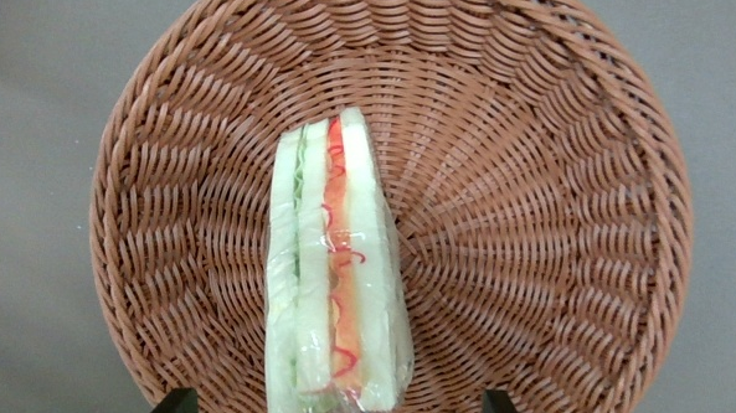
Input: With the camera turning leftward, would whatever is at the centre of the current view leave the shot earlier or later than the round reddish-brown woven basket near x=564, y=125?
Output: later
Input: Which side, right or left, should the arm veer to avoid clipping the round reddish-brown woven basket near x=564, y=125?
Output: left
